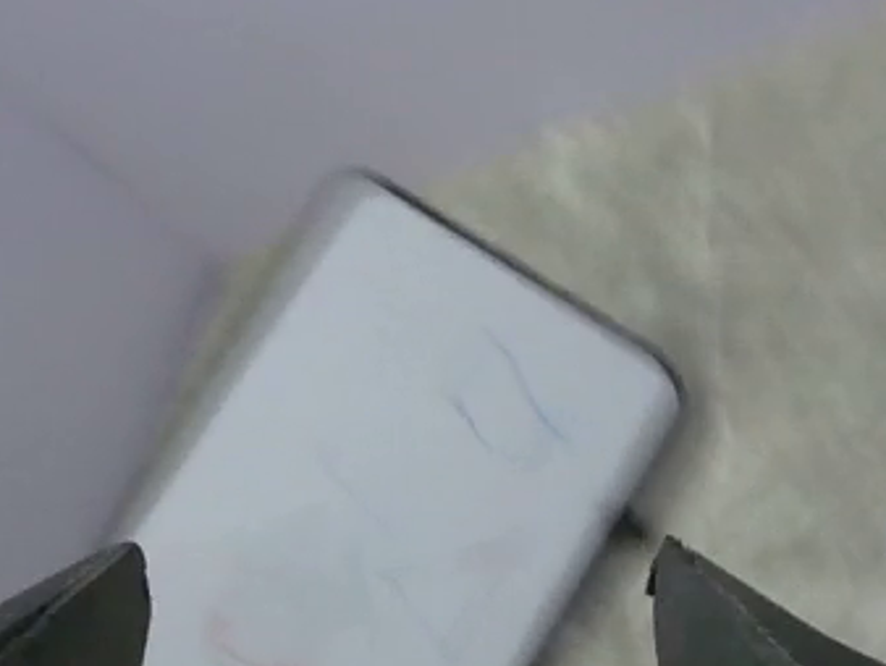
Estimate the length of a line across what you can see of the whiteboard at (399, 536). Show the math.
Physical size ~ 20.7 cm
Edges: (202, 419), (551, 627)
Size in pixels = sqrt((551 - 202)**2 + (627 - 419)**2) = 406 px
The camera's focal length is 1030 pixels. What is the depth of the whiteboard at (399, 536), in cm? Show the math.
Depth = focal length * physical size / size in pixels = 1030 * 20.7 / 406 = 52.5 cm
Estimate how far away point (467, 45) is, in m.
0.748
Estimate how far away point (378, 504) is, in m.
0.523
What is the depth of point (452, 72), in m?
0.776
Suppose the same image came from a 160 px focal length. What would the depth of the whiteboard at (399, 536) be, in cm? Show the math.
Depth = focal length * physical size / size in pixels = 160 * 20.7 / 406 = 8.2 cm
